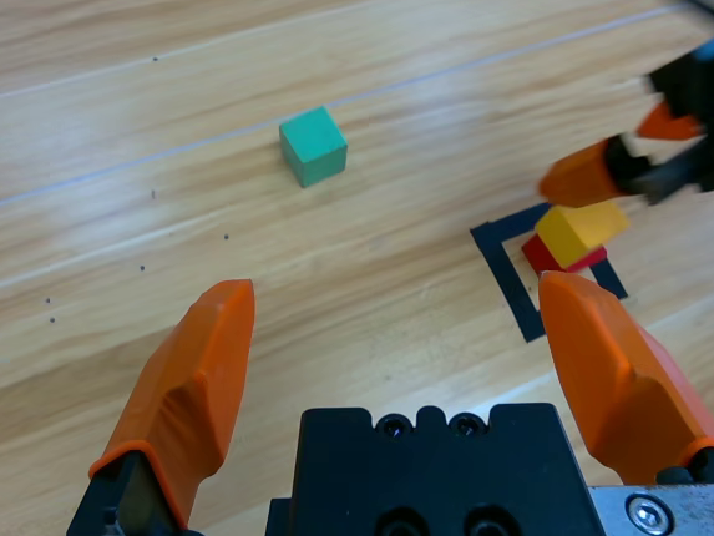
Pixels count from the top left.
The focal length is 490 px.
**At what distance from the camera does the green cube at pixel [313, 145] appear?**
It's about 38.0 cm away.

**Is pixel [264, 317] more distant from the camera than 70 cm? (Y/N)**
N

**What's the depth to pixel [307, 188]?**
About 41.1 cm.

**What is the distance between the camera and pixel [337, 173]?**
It's 41.6 cm away.

